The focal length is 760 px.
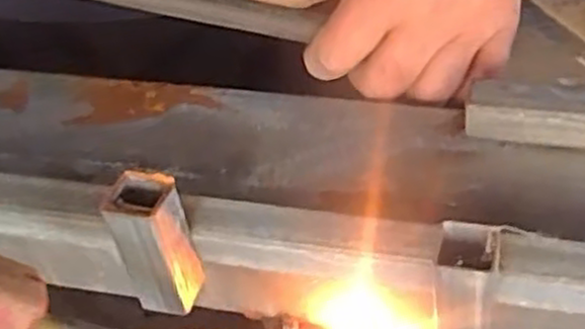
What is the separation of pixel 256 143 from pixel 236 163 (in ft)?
0.05

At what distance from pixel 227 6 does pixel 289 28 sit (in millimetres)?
32

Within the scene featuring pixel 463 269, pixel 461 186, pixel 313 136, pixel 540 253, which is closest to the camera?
pixel 463 269

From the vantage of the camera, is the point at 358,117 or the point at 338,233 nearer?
the point at 338,233

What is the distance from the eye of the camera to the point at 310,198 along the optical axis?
1.056 ft

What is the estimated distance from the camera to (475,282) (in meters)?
0.24

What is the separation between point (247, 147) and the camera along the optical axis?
0.35m

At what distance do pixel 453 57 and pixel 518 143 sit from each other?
0.06 metres

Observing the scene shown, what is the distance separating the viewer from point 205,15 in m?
0.38

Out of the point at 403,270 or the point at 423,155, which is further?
the point at 423,155

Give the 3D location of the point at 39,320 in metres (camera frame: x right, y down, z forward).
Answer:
(-0.078, 0.049, 0.250)

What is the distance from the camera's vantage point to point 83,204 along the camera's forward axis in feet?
1.07

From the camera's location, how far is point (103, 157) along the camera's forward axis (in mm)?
360

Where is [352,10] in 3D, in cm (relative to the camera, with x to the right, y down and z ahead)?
(2.8, -7.0, 34.9)

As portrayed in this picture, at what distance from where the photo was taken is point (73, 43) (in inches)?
20.21

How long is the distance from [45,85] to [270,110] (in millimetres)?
124

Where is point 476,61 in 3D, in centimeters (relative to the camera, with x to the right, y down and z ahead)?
(8.9, -5.0, 36.2)

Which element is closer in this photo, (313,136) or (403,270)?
(403,270)

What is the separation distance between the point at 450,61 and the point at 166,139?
13.8 centimetres

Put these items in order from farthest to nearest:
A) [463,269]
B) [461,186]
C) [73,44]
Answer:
[73,44], [461,186], [463,269]

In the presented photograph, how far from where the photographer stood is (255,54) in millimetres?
503

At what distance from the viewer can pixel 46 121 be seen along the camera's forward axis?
38.4cm

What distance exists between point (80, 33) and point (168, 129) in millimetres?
178
